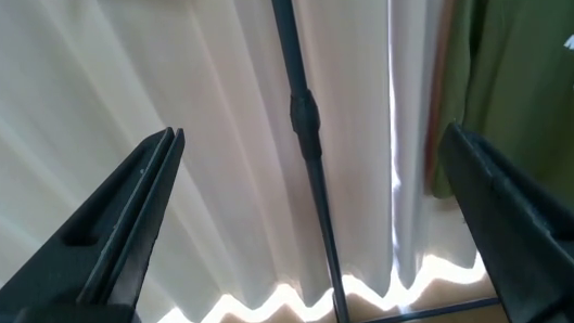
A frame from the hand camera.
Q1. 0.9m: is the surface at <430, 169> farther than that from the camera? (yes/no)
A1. No

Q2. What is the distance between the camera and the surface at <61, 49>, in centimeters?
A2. The depth is 50.0cm.

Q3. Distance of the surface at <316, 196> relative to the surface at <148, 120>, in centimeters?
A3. Straight line: 29.6cm.

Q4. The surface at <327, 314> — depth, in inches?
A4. The depth is 40.3in.

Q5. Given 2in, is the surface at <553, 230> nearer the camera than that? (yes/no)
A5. No

